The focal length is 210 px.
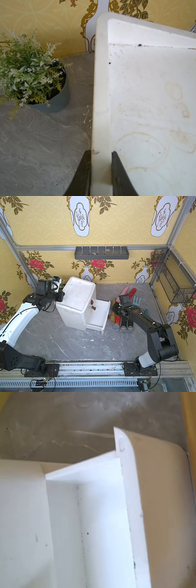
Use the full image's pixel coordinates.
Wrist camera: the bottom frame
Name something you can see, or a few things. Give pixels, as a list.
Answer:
- open drawer (104, 551)

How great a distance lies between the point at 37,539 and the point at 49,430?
0.696 ft

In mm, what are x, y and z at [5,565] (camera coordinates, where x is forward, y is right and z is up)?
(203, -75, -61)

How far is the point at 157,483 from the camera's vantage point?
0.501 feet

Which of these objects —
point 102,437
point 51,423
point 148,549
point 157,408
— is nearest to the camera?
point 148,549

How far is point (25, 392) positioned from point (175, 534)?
0.41 m

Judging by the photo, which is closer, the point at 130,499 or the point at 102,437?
the point at 130,499

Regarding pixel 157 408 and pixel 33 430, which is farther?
pixel 33 430

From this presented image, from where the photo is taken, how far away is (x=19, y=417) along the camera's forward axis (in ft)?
1.56

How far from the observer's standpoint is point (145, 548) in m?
0.14

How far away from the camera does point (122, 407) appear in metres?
0.25

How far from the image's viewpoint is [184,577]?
0.15 metres

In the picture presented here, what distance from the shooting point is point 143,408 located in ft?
0.73

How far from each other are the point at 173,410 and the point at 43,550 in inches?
7.20

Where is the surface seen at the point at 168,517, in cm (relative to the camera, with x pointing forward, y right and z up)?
(15.4, 5.5, -2.0)

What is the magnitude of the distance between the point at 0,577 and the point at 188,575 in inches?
6.23

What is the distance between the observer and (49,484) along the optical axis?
0.25 metres

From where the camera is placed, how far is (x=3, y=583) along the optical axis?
0.20 metres
